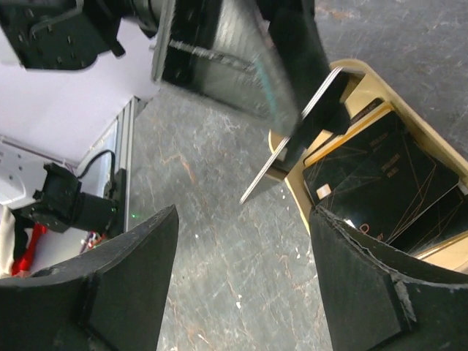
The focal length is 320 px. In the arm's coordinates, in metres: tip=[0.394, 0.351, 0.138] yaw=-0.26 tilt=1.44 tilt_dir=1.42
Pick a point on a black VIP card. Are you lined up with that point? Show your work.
Black VIP card: at (401, 179)
Where the gripper would land if lowered vertically: (356, 263)
Error right in the picture ~ 0.051 m
Error up in the picture ~ 0.042 m
Picture right, in the arm's axes = (cos(yaw), sin(yaw)) = (cos(-0.26), sin(-0.26)) = (0.966, -0.257)
Picture up, in the arm's axes = (-sin(yaw), cos(yaw)) = (0.257, 0.966)
Move = error right * picture right + error up * picture up = 0.051 * (0.966, -0.257) + 0.042 * (0.257, 0.966) = (0.060, 0.027) m
Target = tip + move = (0.394, 0.351) + (0.060, 0.027) = (0.454, 0.378) m
Length of the move = sqrt(0.060**2 + 0.027**2) = 0.066 m
Lined up (within 0.02 m)? 0.066 >= 0.02, so no
